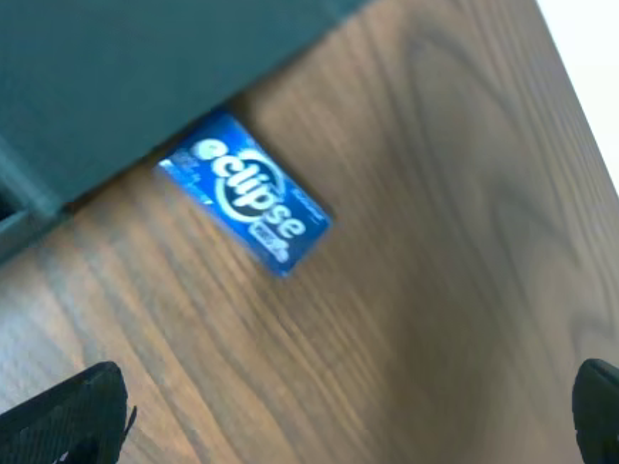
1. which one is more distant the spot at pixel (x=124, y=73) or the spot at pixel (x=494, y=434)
the spot at pixel (x=494, y=434)
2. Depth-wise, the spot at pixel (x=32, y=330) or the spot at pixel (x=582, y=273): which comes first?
the spot at pixel (x=32, y=330)
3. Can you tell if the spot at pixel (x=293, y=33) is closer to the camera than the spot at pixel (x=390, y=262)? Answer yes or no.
yes
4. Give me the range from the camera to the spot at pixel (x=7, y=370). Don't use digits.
twenty centimetres
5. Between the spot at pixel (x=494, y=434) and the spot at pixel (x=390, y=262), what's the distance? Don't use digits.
fifteen centimetres
